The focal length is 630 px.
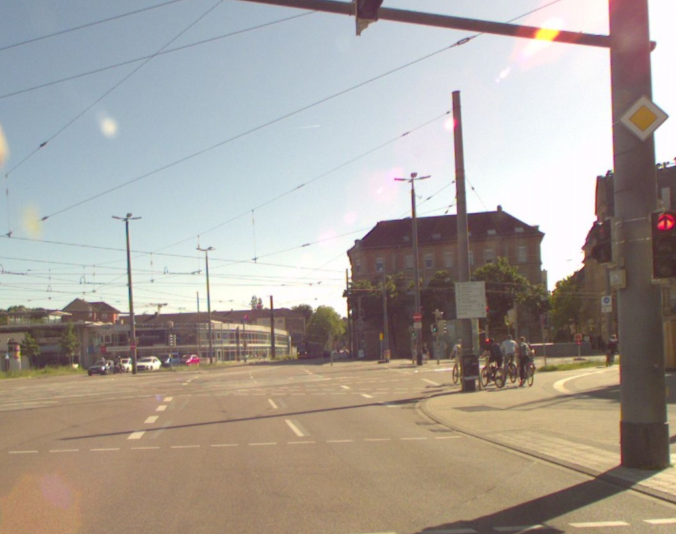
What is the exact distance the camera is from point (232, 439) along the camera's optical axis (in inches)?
445

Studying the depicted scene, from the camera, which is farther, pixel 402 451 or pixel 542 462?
pixel 402 451

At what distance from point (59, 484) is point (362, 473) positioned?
3.81 meters

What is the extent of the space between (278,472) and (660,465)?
15.4 ft

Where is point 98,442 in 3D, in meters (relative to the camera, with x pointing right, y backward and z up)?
(-4.40, -10.74, -3.15)

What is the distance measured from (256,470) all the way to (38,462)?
3.36m

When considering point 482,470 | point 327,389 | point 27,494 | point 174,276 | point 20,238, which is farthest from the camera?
point 174,276

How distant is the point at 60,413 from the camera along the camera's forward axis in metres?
15.9

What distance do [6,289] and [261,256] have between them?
13954 mm

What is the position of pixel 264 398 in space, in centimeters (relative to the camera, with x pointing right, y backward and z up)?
(-253, -2089, -434)

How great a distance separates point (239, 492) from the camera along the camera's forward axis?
6802 millimetres

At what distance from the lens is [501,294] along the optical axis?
85115 millimetres

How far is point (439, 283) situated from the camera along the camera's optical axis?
83.6 metres

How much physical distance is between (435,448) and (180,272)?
72.7ft

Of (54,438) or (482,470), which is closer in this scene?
(482,470)

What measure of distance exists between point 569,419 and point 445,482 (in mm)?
6937

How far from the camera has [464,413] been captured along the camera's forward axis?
15.7 m

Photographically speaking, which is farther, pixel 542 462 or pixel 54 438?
pixel 54 438

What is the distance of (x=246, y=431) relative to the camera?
12551 mm

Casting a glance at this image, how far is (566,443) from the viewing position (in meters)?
10.8

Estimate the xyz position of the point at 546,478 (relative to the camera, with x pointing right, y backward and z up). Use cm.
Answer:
(244, -807, -254)

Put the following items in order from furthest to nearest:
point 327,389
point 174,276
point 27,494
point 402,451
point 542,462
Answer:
point 174,276 → point 327,389 → point 402,451 → point 542,462 → point 27,494

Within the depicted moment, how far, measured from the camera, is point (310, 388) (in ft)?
82.2
